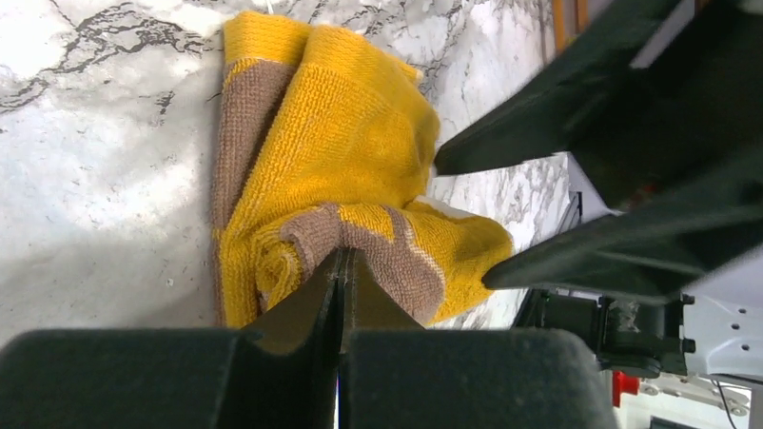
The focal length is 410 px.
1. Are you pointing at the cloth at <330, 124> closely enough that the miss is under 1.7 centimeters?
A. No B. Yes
A.
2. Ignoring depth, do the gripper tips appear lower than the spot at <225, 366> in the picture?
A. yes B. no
B.
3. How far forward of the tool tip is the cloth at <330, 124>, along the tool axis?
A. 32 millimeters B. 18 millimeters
A.
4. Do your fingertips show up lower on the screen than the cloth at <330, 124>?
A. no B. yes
B.
